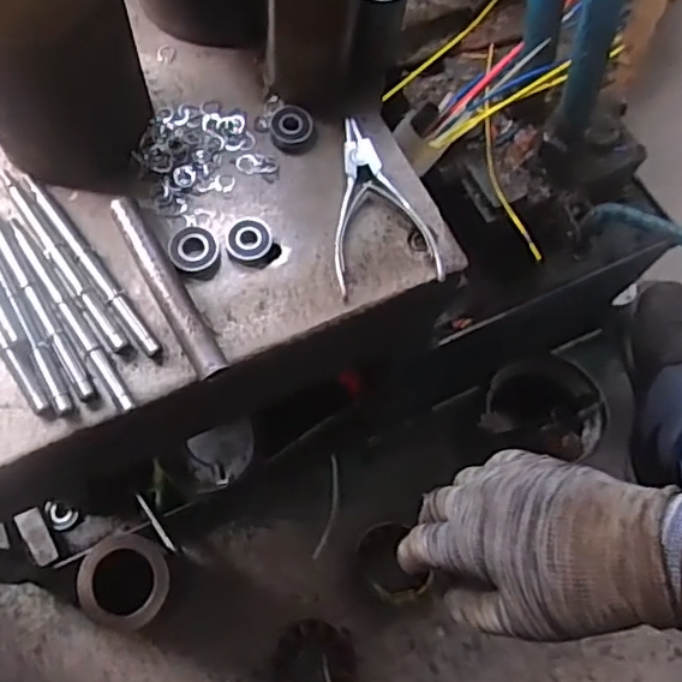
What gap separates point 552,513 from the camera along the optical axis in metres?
0.393

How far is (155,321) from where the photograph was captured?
460 millimetres

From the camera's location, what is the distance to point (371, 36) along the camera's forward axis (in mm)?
509

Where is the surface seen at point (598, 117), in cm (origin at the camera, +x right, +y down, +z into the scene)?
(22.3, -19.8, 65.0)

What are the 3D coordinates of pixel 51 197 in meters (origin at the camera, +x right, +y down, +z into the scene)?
(-0.203, -0.100, 0.482)

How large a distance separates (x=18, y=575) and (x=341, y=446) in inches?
15.27

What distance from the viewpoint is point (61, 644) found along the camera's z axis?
0.786 meters

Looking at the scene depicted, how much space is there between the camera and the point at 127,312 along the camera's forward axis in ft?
1.494

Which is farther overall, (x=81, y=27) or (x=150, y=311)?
(x=150, y=311)

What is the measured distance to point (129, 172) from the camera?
48.6 centimetres

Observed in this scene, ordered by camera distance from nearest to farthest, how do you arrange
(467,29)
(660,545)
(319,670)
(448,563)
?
(660,545), (448,563), (467,29), (319,670)

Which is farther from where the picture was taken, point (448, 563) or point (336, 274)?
point (336, 274)

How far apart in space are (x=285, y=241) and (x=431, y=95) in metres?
0.252

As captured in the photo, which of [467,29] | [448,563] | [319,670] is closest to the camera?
[448,563]

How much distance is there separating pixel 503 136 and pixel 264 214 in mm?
252

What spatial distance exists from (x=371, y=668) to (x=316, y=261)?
0.512 meters

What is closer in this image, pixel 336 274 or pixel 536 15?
pixel 336 274

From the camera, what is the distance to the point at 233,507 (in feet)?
2.750

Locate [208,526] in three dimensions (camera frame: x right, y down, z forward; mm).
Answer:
(-155, 212, 834)

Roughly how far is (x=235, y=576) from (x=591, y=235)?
521 mm

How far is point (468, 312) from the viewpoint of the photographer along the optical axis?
2.193 ft

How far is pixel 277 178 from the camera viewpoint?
1.652 ft

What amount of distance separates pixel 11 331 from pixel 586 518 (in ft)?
1.132
